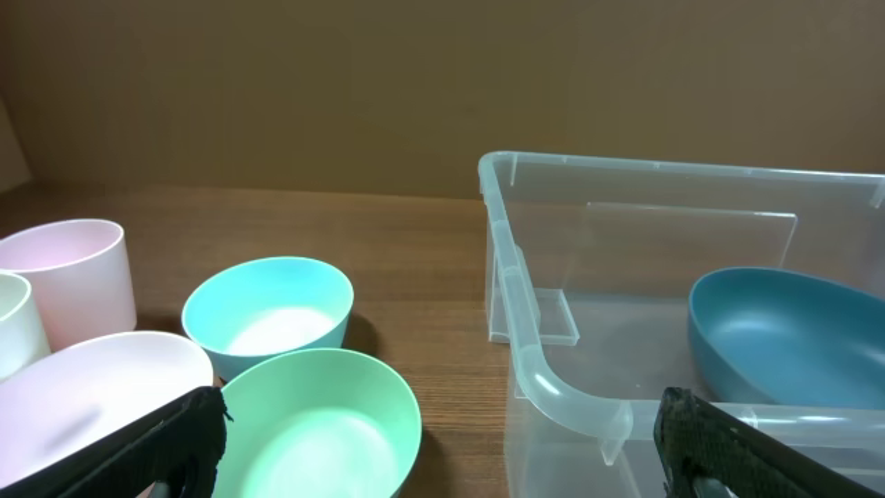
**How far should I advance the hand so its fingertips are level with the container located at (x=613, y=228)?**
~29.4 centimetres

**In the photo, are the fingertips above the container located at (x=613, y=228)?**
nope

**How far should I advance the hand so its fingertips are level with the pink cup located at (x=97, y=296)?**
~19.3 centimetres

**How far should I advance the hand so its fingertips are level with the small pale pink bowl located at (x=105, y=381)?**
~14.9 centimetres

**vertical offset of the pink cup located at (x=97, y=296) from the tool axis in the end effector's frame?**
9.4 centimetres down

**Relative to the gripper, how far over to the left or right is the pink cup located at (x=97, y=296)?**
24.1 centimetres to the left

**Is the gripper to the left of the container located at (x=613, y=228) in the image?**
yep

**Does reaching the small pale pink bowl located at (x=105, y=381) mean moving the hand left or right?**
left

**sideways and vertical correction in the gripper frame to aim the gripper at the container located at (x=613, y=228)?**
15.0 centimetres to the right, 8.5 centimetres down

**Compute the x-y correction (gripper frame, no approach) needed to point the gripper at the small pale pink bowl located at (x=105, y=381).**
21.8 centimetres to the left, 13.0 centimetres down

